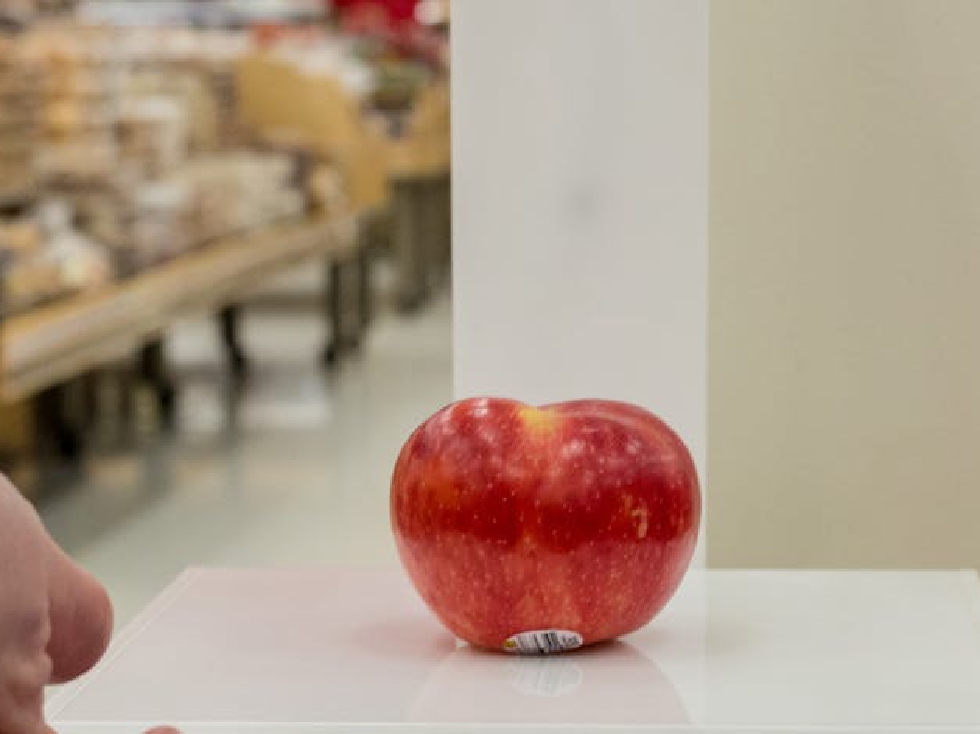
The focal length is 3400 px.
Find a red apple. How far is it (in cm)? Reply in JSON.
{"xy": [543, 520], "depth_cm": 83.2}
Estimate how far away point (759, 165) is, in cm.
101.6
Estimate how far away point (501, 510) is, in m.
0.835
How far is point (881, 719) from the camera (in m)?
0.780
